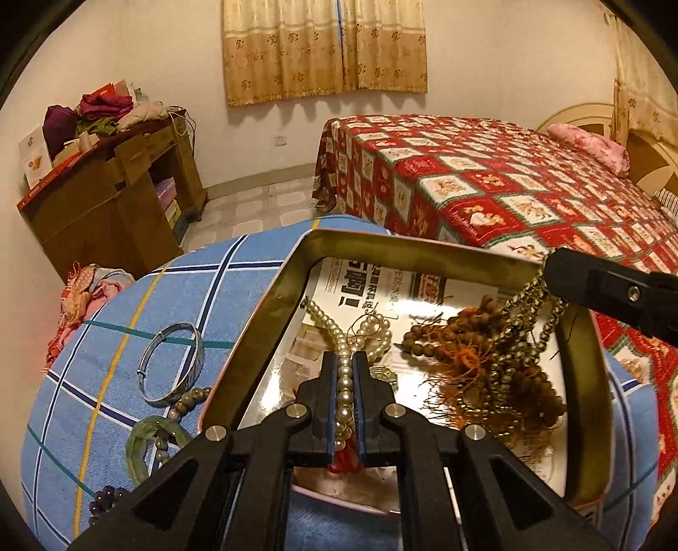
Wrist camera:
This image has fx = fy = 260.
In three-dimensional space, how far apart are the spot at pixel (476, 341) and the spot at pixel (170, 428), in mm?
About 185 millimeters, straight-line.
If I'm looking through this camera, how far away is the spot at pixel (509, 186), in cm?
35.1 centimeters from the camera.
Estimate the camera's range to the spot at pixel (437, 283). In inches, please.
7.0 inches from the camera.
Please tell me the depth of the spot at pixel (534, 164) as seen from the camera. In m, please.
0.502 meters.
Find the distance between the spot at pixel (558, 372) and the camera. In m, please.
The camera is 0.121 meters from the spot at pixel (558, 372).
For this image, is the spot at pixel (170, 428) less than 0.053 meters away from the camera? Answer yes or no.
No
